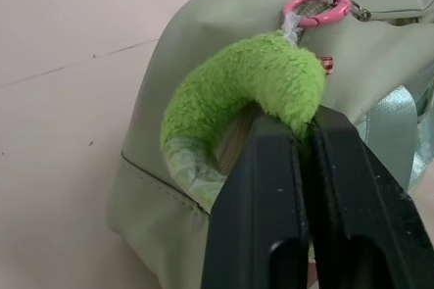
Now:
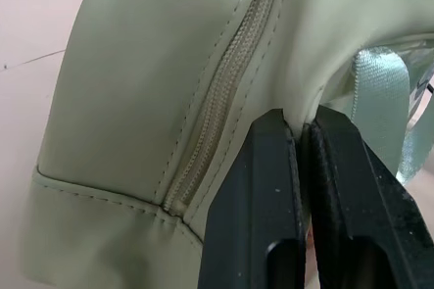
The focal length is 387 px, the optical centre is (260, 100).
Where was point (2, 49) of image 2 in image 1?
[90, 41]
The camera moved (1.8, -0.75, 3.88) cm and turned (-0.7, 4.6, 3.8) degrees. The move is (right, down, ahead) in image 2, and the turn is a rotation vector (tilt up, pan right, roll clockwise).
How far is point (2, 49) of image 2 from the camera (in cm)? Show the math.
In image 1: (90, 41)
Lens distortion: too large to triangulate
Estimated depth ≈ 31.4 cm
